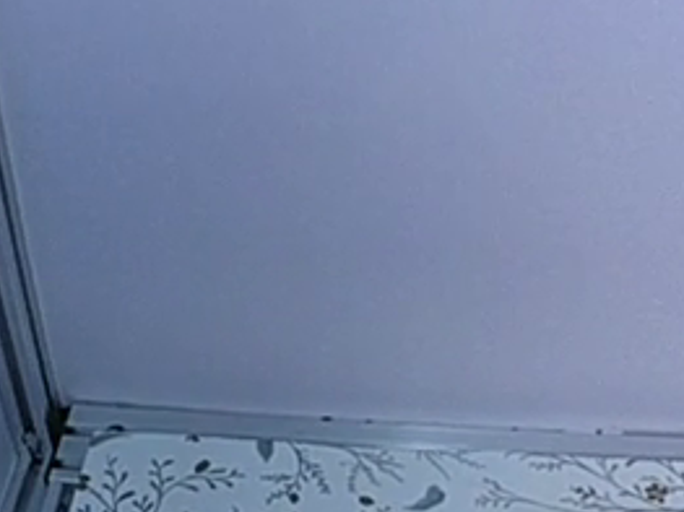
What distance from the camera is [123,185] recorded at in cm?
48.2

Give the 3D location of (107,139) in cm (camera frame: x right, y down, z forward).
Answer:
(-12.5, -6.4, 46.5)

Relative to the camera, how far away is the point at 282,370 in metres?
0.564

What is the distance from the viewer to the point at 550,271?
0.513 meters

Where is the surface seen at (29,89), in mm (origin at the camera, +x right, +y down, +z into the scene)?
(-163, -91, 445)

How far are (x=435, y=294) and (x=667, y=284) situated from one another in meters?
0.143

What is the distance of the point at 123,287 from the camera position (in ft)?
1.723

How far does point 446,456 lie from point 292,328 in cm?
12.7

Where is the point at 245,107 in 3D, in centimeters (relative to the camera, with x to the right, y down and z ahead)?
(-4.9, -7.7, 45.3)

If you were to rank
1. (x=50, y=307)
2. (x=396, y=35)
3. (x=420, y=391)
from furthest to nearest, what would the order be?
1. (x=420, y=391)
2. (x=50, y=307)
3. (x=396, y=35)

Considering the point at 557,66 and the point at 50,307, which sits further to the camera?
the point at 50,307

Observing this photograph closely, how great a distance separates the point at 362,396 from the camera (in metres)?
0.576

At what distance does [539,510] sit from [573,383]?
0.090m

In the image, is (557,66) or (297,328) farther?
(297,328)

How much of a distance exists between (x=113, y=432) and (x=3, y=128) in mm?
210

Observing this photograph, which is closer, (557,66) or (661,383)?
(557,66)

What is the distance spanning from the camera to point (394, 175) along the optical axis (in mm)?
478

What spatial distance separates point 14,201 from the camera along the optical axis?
0.483m

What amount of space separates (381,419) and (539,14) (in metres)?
0.290

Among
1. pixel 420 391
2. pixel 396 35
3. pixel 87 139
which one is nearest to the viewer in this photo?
pixel 396 35

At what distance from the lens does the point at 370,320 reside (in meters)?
0.538

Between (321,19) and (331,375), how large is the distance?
240 millimetres

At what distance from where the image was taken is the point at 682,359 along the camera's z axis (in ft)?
1.812
